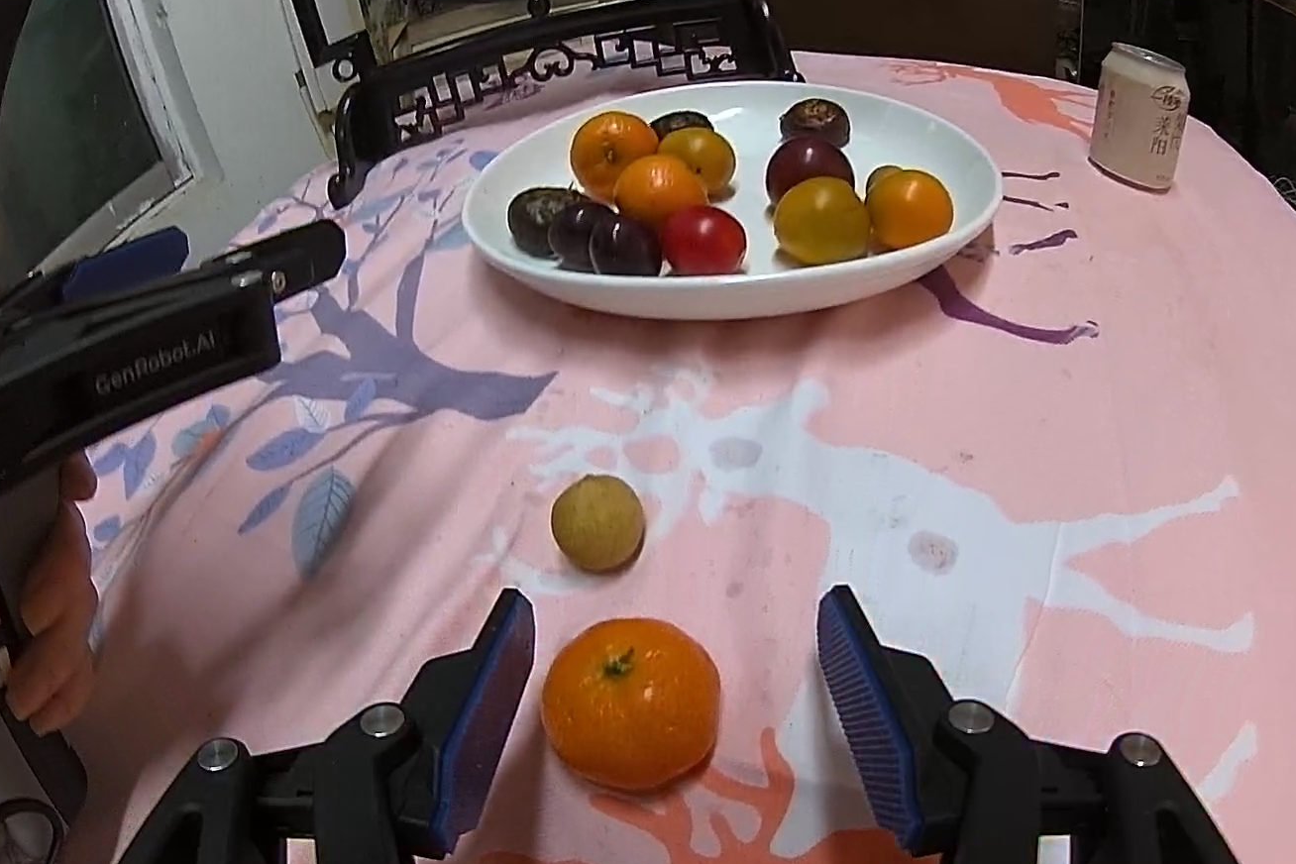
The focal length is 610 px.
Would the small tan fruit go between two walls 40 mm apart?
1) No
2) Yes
2)
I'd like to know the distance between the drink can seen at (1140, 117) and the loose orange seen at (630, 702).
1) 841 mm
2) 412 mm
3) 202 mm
2)
